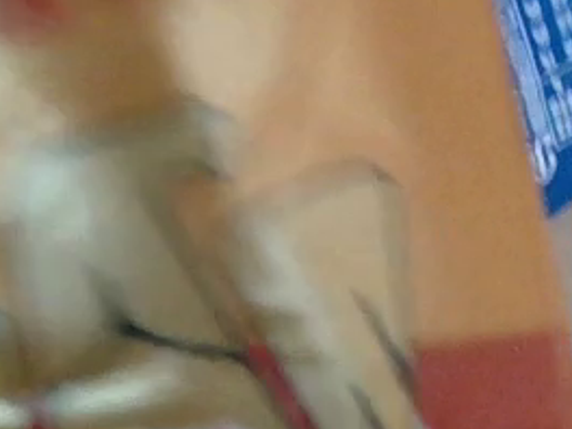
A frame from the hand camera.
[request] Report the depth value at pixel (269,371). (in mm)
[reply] 57 millimetres
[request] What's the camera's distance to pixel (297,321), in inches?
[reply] 2.2 inches
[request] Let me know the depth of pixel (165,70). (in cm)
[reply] 5.5 centimetres
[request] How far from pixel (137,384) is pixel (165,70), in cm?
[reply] 2.1 centimetres
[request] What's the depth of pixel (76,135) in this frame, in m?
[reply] 0.055 metres
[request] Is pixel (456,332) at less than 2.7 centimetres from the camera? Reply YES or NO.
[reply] NO
